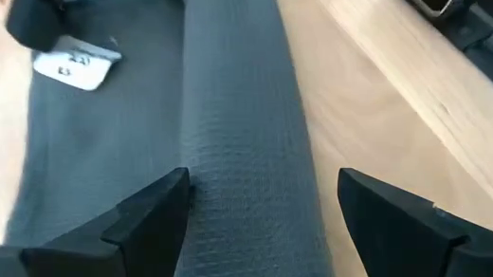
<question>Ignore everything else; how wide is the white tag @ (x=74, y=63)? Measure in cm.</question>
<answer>~3.1 centimetres</answer>
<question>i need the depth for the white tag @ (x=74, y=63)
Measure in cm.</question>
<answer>~19.7 centimetres</answer>
